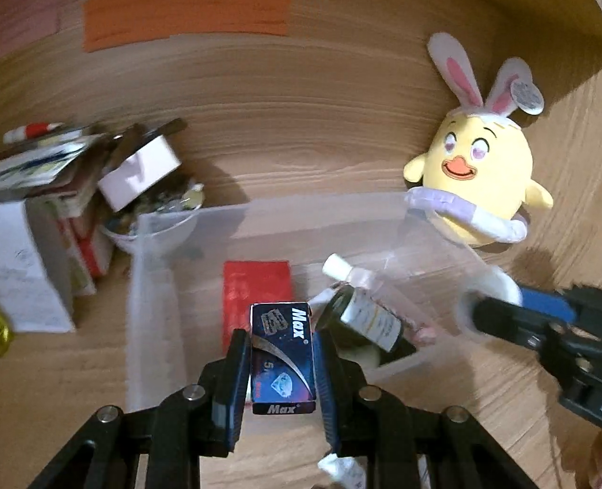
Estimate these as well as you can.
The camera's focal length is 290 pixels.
**Distance of the pale label located at (371,324) from the lens?**
Approximately 17.8cm

**Tell me how far it is between the white cap located at (338,265) and the spot at (213,281).**
Approximately 11.5cm

**Which one is more distant from the lens: the white cap located at (338,265) or the small dark-blue cardboard box located at (282,357)?**
The white cap

**I want to know how far the spot at (385,208) is from the camera.**
Approximately 28.1cm

**Pick the nearer of the shiny red foil packet located at (257,286) and the spot at (108,439).**
The spot at (108,439)

**Quick one: depth of the spot at (298,26)?**
Approximately 24.3cm

**checking depth order, the spot at (81,203) or the spot at (108,390) nearer the camera?**
The spot at (108,390)

**Do you think the spot at (213,281) or the spot at (201,421) is closer to the camera?**
The spot at (201,421)

